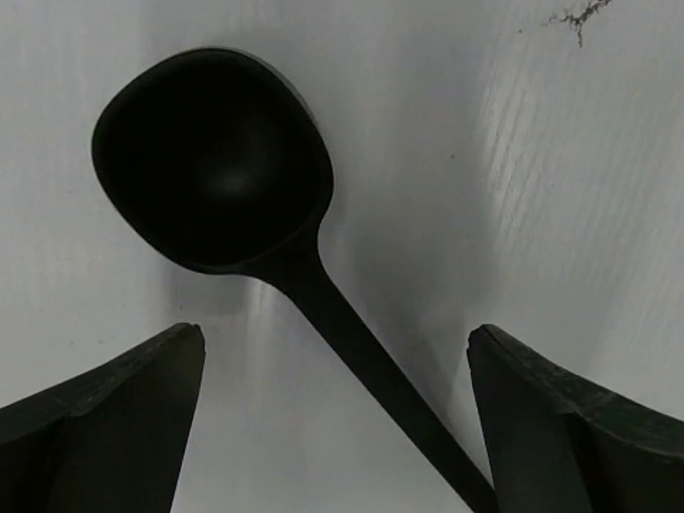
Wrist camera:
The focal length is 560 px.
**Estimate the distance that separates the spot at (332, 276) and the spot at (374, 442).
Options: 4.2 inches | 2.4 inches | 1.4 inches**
2.4 inches

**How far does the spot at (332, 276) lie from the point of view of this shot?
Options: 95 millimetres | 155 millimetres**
155 millimetres

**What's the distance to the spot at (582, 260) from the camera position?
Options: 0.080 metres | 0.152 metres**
0.152 metres

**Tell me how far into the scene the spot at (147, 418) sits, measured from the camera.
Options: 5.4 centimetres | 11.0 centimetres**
11.0 centimetres

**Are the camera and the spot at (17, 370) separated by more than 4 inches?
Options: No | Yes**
Yes

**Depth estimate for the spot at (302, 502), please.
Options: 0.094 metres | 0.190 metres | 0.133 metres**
0.190 metres

